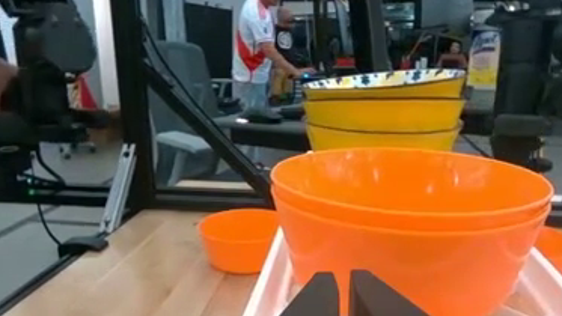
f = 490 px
What forward advance puts the fingertips level with the stacked orange bowls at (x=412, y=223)?
[1] 26 mm
[2] 54 mm
[3] 111 mm
=> 2
L/R offset to the stacked orange bowls from the tips?
[1] left: 27 mm
[2] right: 27 mm
=> 2
